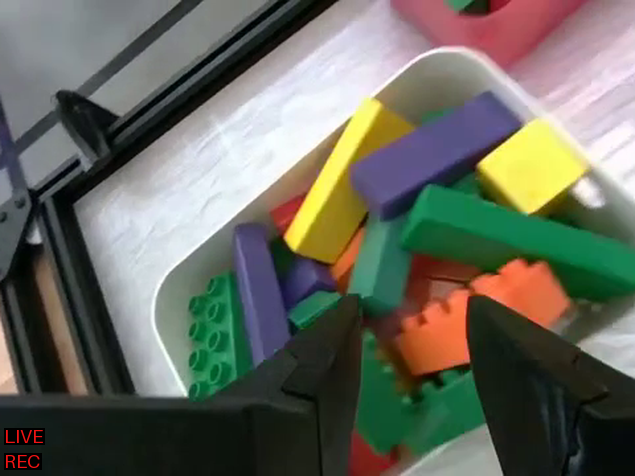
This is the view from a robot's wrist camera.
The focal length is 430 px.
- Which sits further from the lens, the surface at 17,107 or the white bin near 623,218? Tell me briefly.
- the surface at 17,107
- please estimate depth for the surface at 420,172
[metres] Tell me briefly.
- I'd say 0.172 meters.
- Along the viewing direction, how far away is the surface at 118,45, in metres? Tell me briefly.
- It's roughly 1.695 meters from the lens.
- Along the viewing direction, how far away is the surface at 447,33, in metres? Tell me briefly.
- Maybe 0.236 meters.
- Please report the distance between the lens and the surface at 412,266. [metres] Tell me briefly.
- It's roughly 0.195 meters from the lens.
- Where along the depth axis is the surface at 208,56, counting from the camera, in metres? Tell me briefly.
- 0.327 meters from the camera.
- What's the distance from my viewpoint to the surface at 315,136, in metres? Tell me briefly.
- Depth: 0.298 meters.
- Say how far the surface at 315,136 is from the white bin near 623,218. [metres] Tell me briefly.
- About 0.197 meters.
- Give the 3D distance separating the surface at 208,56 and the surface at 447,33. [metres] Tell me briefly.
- The distance is about 0.180 meters.
